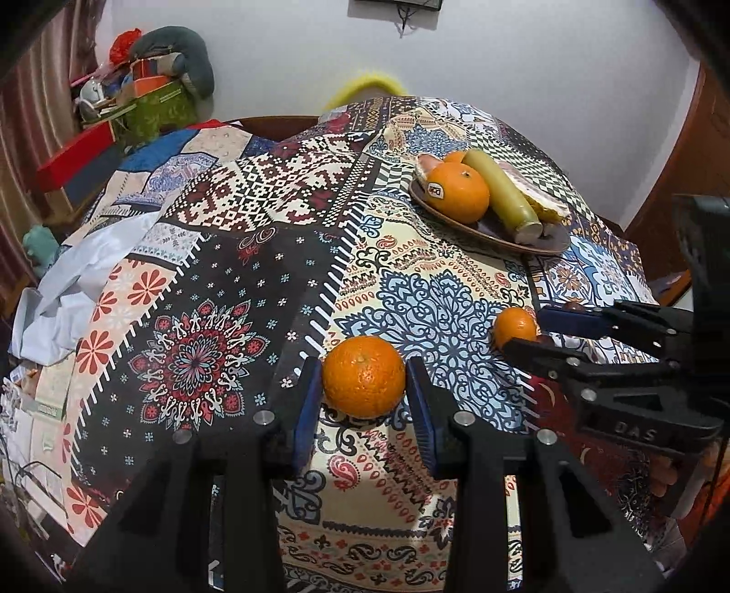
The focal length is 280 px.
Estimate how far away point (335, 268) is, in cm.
18.7
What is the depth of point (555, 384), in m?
0.156
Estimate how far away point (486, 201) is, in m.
0.229
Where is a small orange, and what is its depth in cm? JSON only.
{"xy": [513, 322], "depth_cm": 16.1}
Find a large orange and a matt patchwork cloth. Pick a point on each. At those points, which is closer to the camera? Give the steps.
Large orange: pixel (363, 371), depth ≈ 10.8 cm
Matt patchwork cloth: pixel (287, 252), depth ≈ 19.0 cm
Compare the depths: 10.8 < 19.0
Closer to the camera: large orange
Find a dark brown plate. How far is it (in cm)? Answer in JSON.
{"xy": [561, 241], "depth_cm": 24.6}
